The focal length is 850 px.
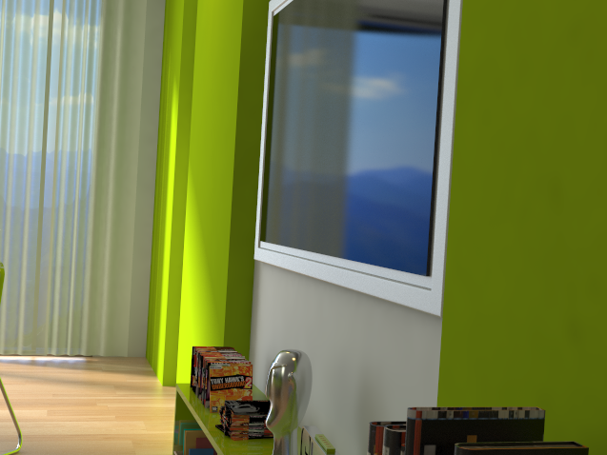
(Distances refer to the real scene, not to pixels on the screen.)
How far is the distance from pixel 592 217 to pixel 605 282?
0.28 feet

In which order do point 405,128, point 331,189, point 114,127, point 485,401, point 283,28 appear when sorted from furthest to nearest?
1. point 114,127
2. point 283,28
3. point 331,189
4. point 405,128
5. point 485,401

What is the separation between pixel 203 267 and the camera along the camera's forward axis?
3.66 meters

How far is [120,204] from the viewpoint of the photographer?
536 centimetres

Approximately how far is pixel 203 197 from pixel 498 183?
101 inches

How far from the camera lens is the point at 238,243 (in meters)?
3.17

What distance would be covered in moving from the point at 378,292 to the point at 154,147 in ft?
12.7

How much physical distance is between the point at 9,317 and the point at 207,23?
2412 millimetres

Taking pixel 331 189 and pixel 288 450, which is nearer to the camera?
pixel 288 450

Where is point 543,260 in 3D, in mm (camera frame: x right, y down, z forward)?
(326, 45, 1161)

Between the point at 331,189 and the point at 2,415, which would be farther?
the point at 2,415

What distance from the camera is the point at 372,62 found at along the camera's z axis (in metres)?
2.02

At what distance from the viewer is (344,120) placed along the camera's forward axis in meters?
2.19

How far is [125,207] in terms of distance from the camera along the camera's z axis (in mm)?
5371

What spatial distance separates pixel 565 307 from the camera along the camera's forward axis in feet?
3.63

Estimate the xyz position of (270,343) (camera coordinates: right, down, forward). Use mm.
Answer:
(-116, 400, 2915)

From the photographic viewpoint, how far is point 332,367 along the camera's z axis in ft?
7.49

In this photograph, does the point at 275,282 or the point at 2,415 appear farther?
the point at 2,415

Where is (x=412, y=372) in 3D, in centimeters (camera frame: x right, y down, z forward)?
(23, 31, 179)

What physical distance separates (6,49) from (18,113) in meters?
0.40

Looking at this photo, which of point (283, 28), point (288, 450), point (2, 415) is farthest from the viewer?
point (2, 415)

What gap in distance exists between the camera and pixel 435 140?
1672mm

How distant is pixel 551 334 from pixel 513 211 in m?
0.20
